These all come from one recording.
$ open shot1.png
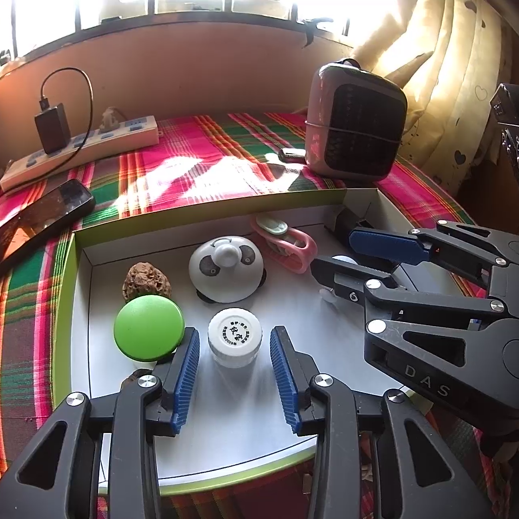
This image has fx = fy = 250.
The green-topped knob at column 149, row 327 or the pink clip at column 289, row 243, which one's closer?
the green-topped knob
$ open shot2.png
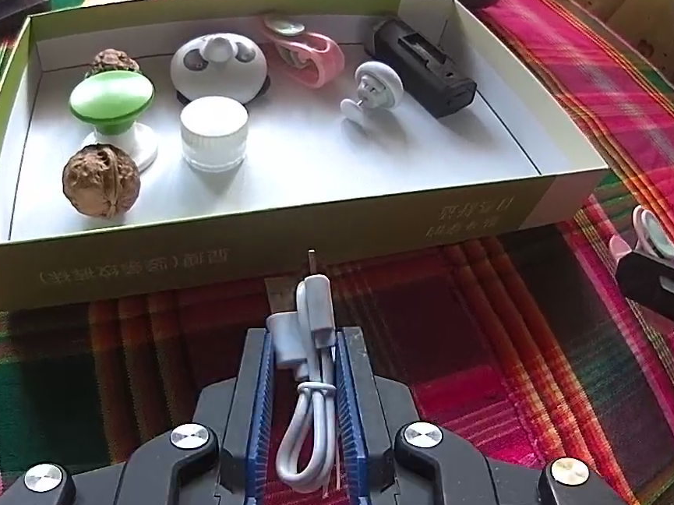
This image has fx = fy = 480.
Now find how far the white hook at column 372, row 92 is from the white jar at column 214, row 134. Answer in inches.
3.1 inches
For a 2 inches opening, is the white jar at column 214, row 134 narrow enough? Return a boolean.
true
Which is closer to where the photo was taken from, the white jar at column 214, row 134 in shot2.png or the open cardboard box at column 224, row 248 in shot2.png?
the open cardboard box
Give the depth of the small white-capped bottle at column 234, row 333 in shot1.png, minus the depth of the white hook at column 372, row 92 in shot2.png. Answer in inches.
-3.9 inches
